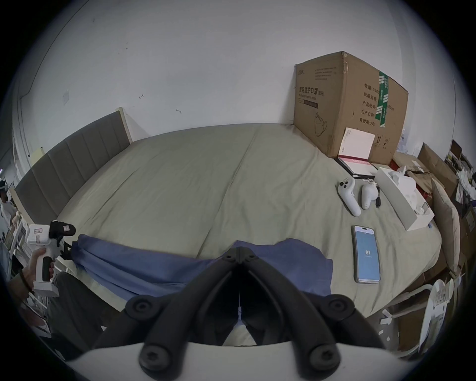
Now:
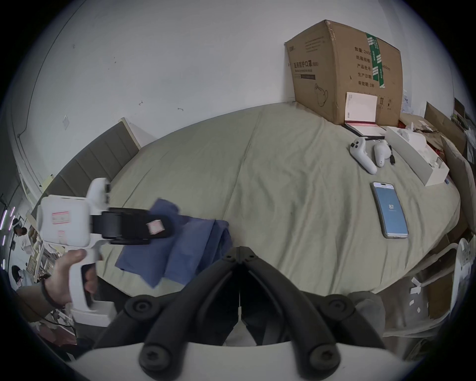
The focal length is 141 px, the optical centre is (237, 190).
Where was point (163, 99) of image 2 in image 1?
[164, 97]
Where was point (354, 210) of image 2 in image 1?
[331, 254]
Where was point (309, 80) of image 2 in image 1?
[311, 108]
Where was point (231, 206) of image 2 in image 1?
[211, 232]
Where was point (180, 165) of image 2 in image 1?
[167, 173]
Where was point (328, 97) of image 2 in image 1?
[327, 129]
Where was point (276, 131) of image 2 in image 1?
[268, 156]
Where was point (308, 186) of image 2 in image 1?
[290, 223]
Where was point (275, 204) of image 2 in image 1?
[254, 237]
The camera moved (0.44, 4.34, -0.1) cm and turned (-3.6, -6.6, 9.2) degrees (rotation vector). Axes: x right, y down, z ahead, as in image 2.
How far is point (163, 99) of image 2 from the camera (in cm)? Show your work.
Same point in image 1: (164, 97)
Lens distortion: too large to triangulate
Depth by eye ≈ 89.7 cm
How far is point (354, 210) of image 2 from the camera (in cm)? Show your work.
Same point in image 1: (331, 254)
Lens distortion: too large to triangulate
Depth by eye ≈ 21.5 cm
